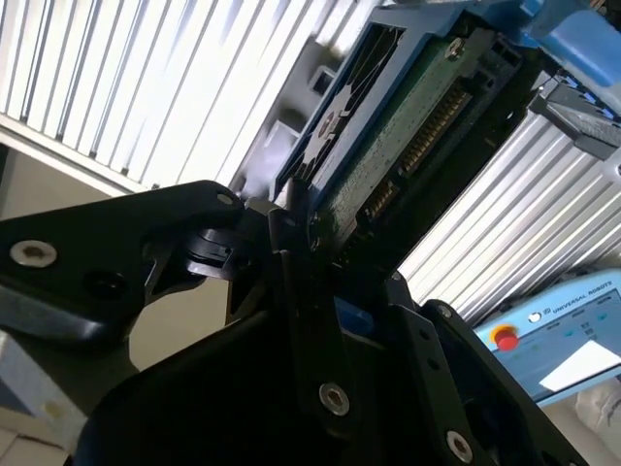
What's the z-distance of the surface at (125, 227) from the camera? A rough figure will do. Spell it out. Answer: eight centimetres
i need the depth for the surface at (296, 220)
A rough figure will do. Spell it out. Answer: twelve centimetres
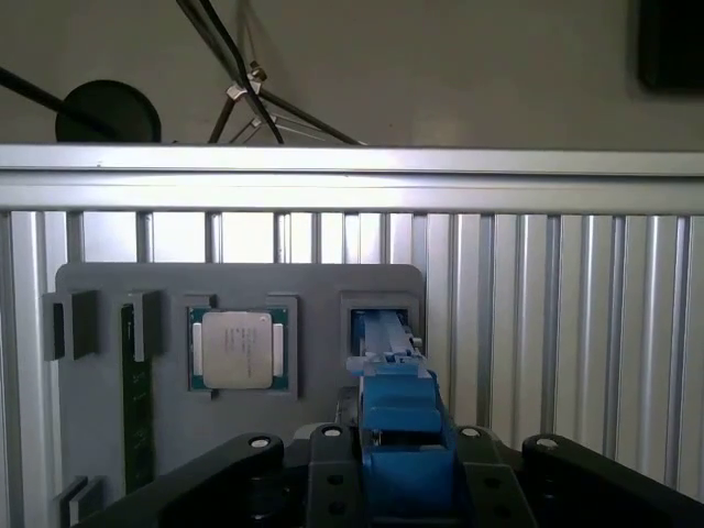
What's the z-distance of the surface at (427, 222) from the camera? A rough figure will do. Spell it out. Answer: twenty-six centimetres
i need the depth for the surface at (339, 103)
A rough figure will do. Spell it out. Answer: one hundred seven centimetres
